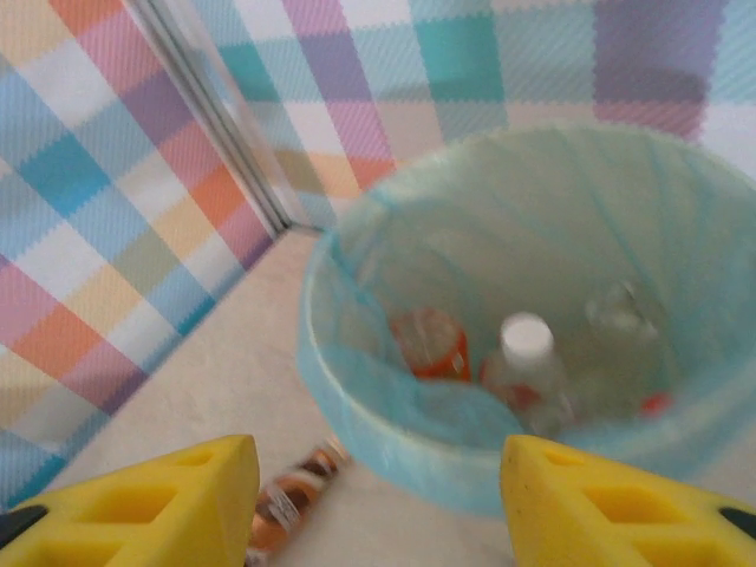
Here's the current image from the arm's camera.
Question: Should the photographer's focus distance for the white-capped bottle at (527, 353) be set nearer or farther compared with that for the orange-labelled bottle at (288, 501)?
Answer: nearer

Question: If the image is given a quarter turn clockwise, would the white-capped bottle at (527, 353) end up below or above the orange-labelled bottle at (288, 501)?
Answer: below

Question: If the photo were rotated 90 degrees counterclockwise, would the orange-labelled bottle at (288, 501) appear below or above the white-capped bottle at (527, 353)?
Answer: below

